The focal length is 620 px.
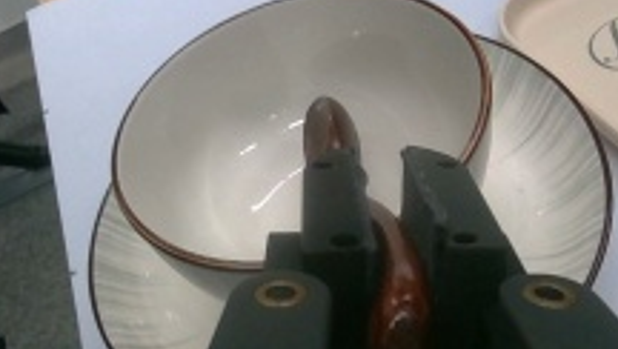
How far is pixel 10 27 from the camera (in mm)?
1792

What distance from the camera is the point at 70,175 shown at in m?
0.315

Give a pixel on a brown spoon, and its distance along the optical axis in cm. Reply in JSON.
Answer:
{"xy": [393, 316], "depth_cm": 8.5}

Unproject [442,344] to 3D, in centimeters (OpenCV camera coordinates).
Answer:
(1.9, 2.4, 8.6)

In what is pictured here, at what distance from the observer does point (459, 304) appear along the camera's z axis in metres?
0.084

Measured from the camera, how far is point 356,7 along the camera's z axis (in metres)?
0.217

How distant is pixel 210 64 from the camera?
225 mm

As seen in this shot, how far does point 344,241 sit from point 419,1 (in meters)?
0.133

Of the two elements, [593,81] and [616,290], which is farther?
[593,81]

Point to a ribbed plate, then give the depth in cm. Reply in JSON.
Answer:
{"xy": [553, 175], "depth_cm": 21.3}

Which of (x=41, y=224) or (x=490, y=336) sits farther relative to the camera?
(x=41, y=224)

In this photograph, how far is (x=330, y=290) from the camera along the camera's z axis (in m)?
0.085

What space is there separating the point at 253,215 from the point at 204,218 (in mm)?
19

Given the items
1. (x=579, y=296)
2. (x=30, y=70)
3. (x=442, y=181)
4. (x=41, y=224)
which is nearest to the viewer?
(x=579, y=296)

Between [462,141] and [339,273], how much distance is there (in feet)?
0.382

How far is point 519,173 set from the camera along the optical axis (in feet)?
0.743

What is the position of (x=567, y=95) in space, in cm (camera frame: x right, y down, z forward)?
(9.1, -2.7, 21.5)

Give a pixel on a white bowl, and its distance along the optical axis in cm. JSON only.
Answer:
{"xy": [218, 144], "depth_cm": 23.0}

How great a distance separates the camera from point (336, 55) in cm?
22.5

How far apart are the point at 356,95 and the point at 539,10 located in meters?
0.126
